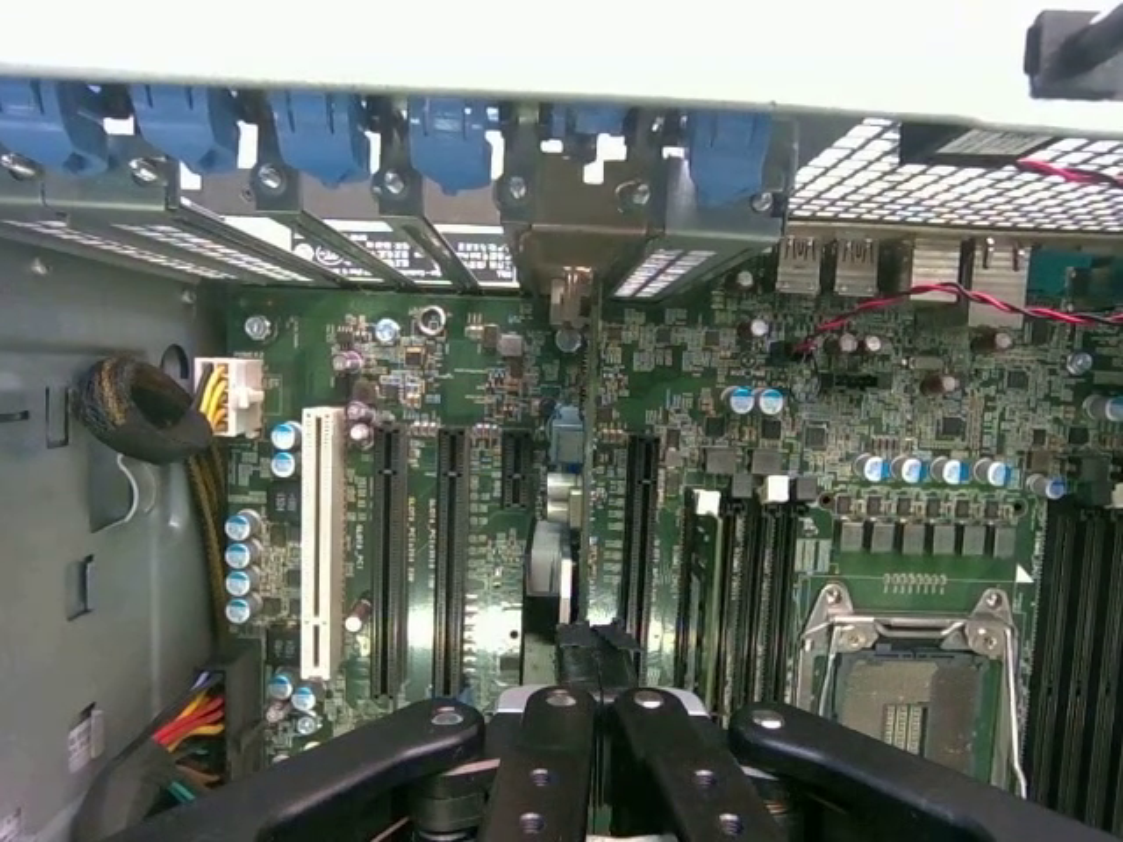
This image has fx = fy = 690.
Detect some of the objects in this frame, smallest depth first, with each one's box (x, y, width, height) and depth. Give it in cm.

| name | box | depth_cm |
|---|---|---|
| blue plastic clip | [0, 79, 109, 96] | 9.9 |
| blue plastic clip | [268, 91, 102, 97] | 10.0 |
| blue plastic clip | [130, 84, 110, 90] | 10.0 |
| blue plastic clip | [407, 96, 84, 99] | 10.1 |
| blue plastic clip | [686, 111, 86, 96] | 10.1 |
| blue plastic clip | [549, 105, 77, 34] | 10.7 |
| black cable bundle | [77, 356, 135, 109] | 16.2 |
| white power connector | [193, 358, 72, 81] | 20.5 |
| white PCI slot | [300, 407, 44, 274] | 21.6 |
| blue capacitor | [225, 509, 36, 33] | 21.9 |
| black PCIe slot | [372, 428, 37, 268] | 22.2 |
| black PCIe slot | [500, 432, 33, 77] | 22.4 |
| green motherboard | [230, 282, 893, 506] | 22.5 |
| black PCIe slot | [433, 430, 37, 266] | 22.7 |
| black PCIe slot | [618, 435, 42, 214] | 22.9 |

